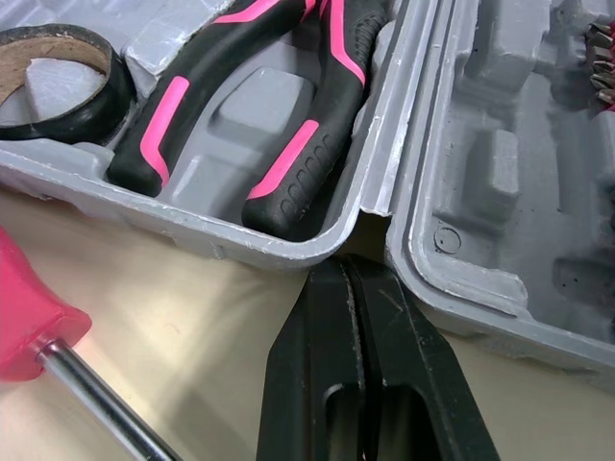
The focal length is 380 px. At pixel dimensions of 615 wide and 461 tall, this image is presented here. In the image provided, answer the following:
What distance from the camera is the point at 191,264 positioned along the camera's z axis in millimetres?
100

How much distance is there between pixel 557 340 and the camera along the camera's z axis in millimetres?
77

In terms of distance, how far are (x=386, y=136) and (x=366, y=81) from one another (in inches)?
1.21

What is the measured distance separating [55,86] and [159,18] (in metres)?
0.038

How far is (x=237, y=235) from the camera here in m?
0.083

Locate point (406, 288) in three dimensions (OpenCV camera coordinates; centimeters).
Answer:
(1.9, 1.3, 7.9)

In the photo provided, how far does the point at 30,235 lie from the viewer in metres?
0.099

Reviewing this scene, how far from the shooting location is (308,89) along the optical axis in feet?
0.383

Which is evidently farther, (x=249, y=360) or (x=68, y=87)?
(x=68, y=87)

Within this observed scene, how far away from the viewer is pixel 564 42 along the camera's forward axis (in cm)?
14.4

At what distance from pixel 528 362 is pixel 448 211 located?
4.2cm

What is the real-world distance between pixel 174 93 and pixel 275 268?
0.177ft

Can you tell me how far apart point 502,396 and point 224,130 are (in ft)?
0.324

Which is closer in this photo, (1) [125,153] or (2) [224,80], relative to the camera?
(1) [125,153]

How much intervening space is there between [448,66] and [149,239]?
3.87 inches

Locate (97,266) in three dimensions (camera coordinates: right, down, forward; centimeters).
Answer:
(-5.6, 1.0, 9.7)

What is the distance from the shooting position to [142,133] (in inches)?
3.69

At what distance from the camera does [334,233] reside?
0.266ft

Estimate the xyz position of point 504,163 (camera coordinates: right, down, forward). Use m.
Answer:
(0.054, -0.018, 0.107)

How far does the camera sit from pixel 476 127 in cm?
12.6
